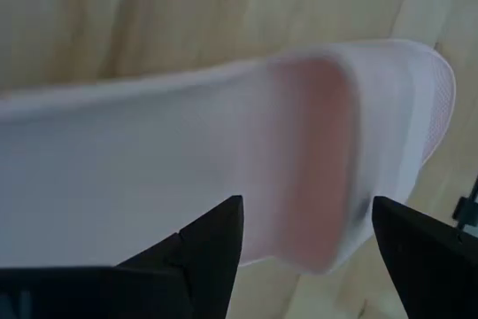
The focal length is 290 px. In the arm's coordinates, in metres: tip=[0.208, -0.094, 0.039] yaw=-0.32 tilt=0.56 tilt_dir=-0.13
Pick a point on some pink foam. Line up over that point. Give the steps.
Pink foam: pixel (263, 151)
Where the gripper would land: (260, 183)
Error right in the image ≈ 0.002 m
Error up in the image ≈ 0.016 m
Image right, in the arm's axes = (cos(yaw), sin(yaw)) = (cos(-0.32), sin(-0.32)) = (0.949, -0.315)
Image up, in the arm's axes = (-sin(yaw), cos(yaw)) = (0.315, 0.949)
Move = error right × image right + error up × image up = 0.002 × (0.949, -0.315) + 0.016 × (0.315, 0.949) = (0.007, 0.015) m
Target = tip + move = (0.208, -0.094) + (0.007, 0.015) = (0.215, -0.079) m
Distance to move = √(0.007² + 0.015²) = 0.017 m
Lined up before the move (within 0.02 m)? 0.017 < 0.02, so yes
